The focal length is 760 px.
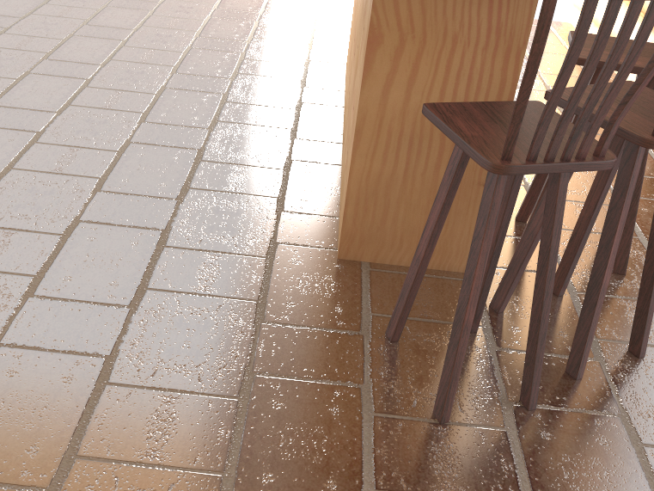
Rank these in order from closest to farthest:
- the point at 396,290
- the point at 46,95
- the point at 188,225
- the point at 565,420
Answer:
the point at 565,420
the point at 396,290
the point at 188,225
the point at 46,95

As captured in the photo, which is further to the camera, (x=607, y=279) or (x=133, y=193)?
(x=133, y=193)

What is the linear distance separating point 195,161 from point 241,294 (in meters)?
1.14

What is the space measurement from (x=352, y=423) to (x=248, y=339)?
19.5 inches

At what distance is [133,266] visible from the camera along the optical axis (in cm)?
286

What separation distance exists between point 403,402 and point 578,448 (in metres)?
0.53

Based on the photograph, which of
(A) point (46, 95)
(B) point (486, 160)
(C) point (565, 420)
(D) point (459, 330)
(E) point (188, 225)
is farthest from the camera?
(A) point (46, 95)

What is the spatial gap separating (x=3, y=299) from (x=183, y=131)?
163 centimetres

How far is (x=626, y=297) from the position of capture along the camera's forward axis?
3057mm

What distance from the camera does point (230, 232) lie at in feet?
10.3

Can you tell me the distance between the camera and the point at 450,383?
2.26 metres

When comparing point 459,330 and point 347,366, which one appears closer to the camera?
point 459,330

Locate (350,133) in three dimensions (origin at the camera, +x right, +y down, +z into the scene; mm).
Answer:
(96, -465, 3186)

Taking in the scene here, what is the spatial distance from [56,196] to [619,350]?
2338 millimetres

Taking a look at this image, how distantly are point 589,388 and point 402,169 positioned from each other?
3.29ft

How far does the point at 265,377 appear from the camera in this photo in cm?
241

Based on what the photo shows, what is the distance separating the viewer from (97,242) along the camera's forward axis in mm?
2978

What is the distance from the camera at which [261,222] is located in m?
3.25

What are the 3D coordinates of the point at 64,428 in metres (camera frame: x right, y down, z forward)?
(-0.75, 0.52, 2.12)

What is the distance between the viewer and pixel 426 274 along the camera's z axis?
3036 millimetres

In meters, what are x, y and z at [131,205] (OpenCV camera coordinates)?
(-0.84, -0.17, 3.25)

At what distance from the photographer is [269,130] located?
13.5ft

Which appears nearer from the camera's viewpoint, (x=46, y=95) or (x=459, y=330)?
(x=459, y=330)
